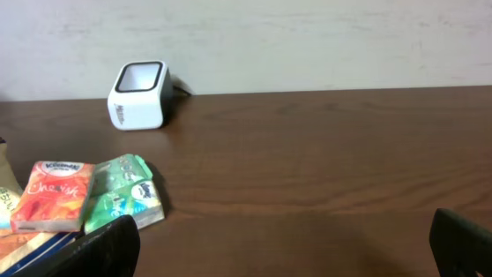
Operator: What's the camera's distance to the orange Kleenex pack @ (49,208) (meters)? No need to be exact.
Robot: The orange Kleenex pack @ (49,208) sits about 0.26 metres away.
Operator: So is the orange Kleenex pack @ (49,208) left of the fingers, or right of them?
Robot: Left for the orange Kleenex pack @ (49,208).
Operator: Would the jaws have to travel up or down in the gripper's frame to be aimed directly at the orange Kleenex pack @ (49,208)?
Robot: In the gripper's frame, the vertical direction toward the orange Kleenex pack @ (49,208) is down.
